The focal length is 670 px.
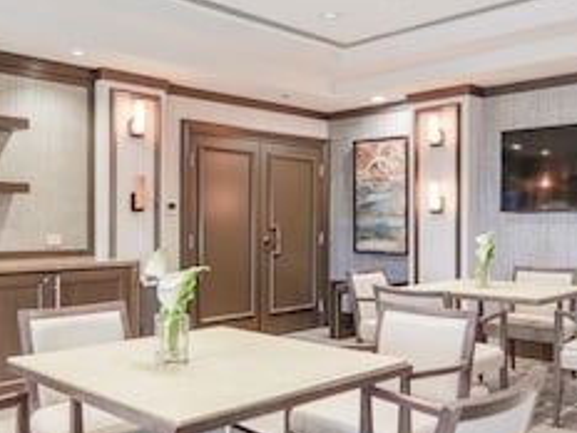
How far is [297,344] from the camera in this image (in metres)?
2.79

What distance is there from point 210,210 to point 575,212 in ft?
11.5

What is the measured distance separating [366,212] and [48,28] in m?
4.34

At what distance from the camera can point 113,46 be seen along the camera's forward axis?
509cm

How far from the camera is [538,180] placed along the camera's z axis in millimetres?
6307

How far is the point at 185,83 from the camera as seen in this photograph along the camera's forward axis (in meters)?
6.47

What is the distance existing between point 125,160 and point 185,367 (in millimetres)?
3761

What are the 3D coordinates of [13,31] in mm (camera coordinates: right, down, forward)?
(-1917, -1282, 4536)

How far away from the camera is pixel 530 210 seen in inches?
250

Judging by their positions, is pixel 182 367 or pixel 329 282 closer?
pixel 182 367

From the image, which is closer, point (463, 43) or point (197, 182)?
point (463, 43)

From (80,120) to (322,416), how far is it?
378 centimetres

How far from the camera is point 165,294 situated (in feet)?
7.99

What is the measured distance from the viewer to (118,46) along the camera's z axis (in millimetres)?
5118

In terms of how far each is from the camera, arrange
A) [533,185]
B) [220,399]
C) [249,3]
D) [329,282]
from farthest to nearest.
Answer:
[329,282], [533,185], [249,3], [220,399]

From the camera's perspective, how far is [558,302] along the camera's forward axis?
4.55m

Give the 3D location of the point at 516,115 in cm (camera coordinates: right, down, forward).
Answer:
(217, -97, 655)

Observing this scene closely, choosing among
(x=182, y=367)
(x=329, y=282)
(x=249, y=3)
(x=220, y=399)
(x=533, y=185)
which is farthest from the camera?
(x=329, y=282)

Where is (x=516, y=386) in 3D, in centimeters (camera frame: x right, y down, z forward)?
(58, 44, 175)

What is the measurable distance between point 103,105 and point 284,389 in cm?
420

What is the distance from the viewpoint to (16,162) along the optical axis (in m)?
5.18

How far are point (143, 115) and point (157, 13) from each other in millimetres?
1419
